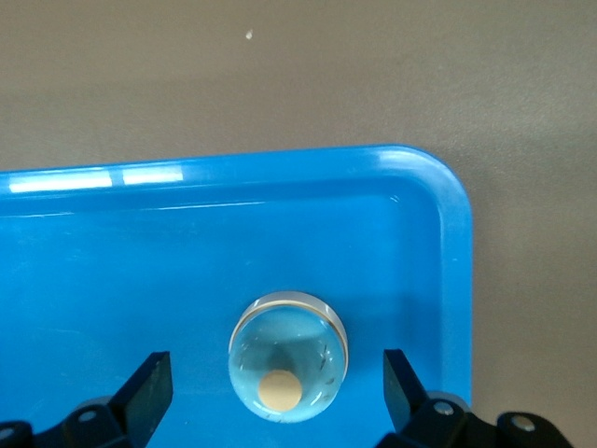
Judging by the image, how wide do you think the pale blue domed bell is? Answer in millimeters.
Answer: ~61 millimeters.
Depth-wise, the blue tray or the pale blue domed bell: which comes first?
Answer: The pale blue domed bell.
